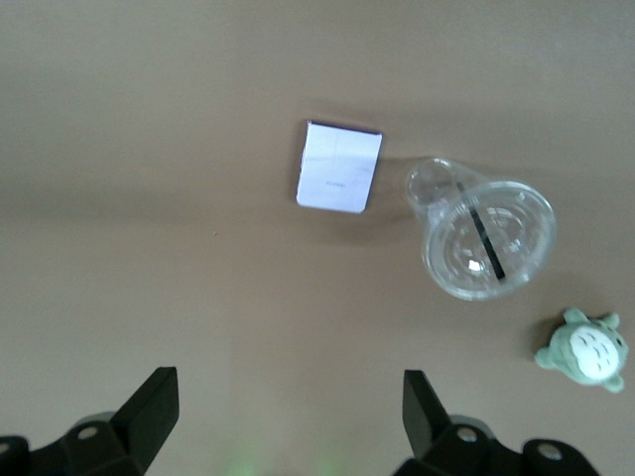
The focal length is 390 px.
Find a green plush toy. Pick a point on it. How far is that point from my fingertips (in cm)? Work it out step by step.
Where the fingertips would meet: at (294, 379), depth: about 16.4 cm
Green plush toy: at (587, 349), depth: about 46.6 cm
Ahead = object depth - fingertip depth = 46.6 - 16.4 = 30.2 cm
Right of the fingertips: about 33.9 cm
Down from the fingertips: about 7.5 cm
Distance = sqrt(ahead^2 + right^2 + down^2) = sqrt(30.2^2 + 33.9^2 + 7.5^2) = 46.0 cm
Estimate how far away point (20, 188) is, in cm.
39.2
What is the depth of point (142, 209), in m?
0.410
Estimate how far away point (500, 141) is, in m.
0.400
